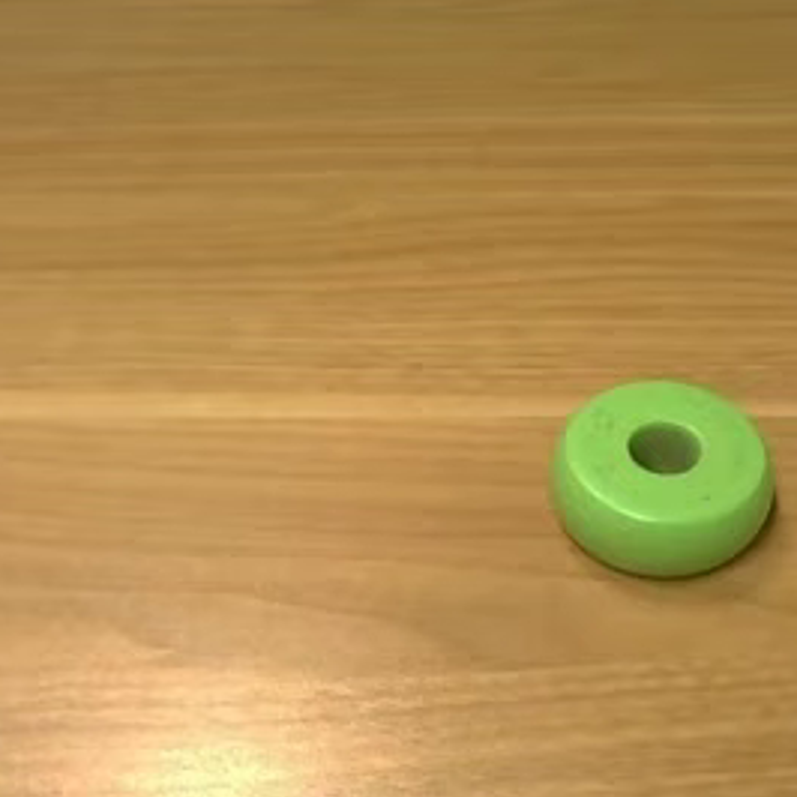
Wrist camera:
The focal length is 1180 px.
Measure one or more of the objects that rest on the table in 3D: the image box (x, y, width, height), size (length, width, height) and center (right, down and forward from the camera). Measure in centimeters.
1. green toy ring: [551, 381, 222, 197], [5.0, 4.7, 2.0], [6.1, 2.2, 27.3] cm

